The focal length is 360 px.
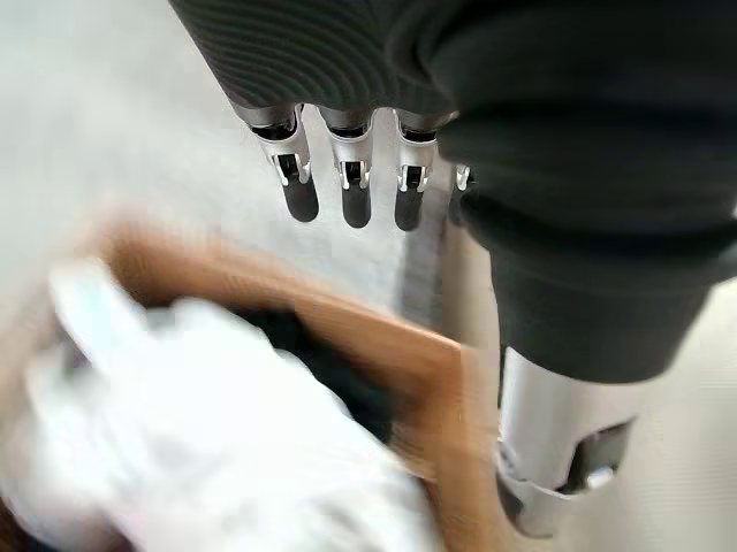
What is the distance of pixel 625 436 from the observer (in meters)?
0.074

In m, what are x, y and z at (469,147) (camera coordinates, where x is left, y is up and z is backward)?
(-0.016, 0.026, -0.062)

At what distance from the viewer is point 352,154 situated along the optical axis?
6.66 inches

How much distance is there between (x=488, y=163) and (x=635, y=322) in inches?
1.41

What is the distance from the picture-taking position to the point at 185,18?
0.236ft

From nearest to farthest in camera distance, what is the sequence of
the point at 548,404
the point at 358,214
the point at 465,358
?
1. the point at 548,404
2. the point at 358,214
3. the point at 465,358

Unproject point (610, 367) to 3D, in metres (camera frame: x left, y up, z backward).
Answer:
(-0.042, -0.013, -0.065)

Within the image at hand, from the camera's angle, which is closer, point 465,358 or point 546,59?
point 546,59

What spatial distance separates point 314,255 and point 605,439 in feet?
2.083

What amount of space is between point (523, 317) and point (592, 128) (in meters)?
0.034

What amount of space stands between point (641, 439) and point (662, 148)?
38.3 centimetres

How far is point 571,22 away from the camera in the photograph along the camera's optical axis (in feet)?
0.144

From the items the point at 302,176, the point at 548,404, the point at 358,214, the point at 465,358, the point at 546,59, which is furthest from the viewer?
the point at 465,358

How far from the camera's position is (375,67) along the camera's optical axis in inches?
2.83

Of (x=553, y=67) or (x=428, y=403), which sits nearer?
(x=553, y=67)

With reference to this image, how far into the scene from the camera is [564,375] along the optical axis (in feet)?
0.226

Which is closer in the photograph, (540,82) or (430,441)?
(540,82)

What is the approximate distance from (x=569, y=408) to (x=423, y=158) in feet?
0.395

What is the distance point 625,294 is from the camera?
0.058 m

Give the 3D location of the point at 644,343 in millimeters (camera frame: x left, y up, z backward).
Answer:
(-46, -8, -62)

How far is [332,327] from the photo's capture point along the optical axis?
15.27 inches

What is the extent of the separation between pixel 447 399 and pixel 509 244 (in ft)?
1.216

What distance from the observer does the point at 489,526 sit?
0.318 metres
